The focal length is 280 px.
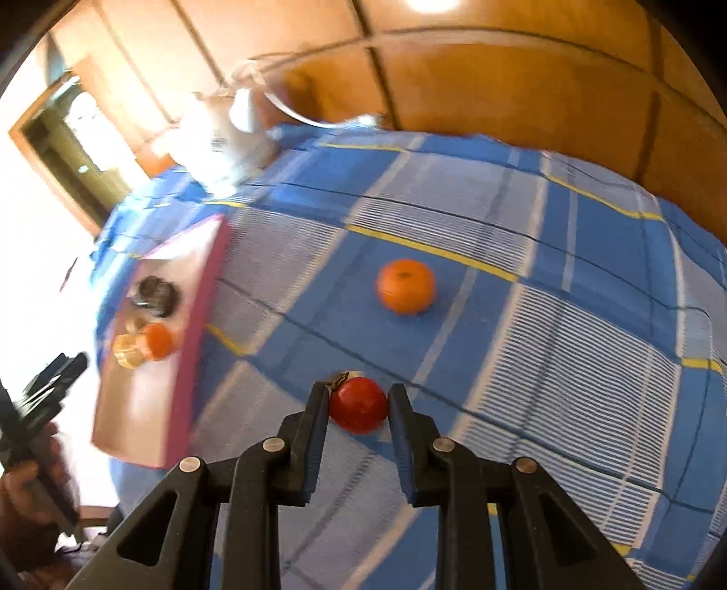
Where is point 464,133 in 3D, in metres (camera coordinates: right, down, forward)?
(0.156, -0.270, 0.323)

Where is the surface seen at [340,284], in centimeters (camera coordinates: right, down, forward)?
(-1.5, -2.8, 23.8)

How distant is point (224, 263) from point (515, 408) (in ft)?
1.056

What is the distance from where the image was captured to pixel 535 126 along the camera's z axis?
24.7 centimetres

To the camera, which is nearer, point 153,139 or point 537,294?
point 537,294

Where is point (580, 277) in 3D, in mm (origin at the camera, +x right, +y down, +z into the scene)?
(181, -33, 173)

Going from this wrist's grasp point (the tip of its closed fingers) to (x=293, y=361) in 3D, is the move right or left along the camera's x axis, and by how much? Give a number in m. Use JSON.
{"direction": "left", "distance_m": 0.052}

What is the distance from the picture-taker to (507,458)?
13.6 cm

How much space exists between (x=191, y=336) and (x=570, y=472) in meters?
0.320

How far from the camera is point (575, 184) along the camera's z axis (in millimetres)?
215

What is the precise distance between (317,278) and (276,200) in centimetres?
16.1

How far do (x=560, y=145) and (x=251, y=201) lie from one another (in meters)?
0.441

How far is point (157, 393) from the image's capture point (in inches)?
9.19

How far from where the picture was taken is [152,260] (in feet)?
1.160

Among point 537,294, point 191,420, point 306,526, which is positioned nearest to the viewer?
point 306,526

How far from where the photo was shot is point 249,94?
0.293m

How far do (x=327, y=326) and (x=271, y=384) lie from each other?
6.5cm

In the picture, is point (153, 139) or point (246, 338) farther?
point (153, 139)

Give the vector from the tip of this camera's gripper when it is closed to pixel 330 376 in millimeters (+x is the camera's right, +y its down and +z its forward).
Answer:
(-21, 7, 69)

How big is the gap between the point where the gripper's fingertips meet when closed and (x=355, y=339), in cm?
8.1

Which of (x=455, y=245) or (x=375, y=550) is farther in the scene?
(x=455, y=245)

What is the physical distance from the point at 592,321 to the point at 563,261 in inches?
2.27

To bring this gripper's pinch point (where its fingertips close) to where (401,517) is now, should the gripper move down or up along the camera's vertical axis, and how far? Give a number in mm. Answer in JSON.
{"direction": "down", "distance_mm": 85}

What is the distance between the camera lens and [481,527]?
44 millimetres

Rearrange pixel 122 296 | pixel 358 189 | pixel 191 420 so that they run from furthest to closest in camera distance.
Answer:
pixel 122 296, pixel 358 189, pixel 191 420

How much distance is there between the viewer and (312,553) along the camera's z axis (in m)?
0.133

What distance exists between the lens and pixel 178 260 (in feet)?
1.137
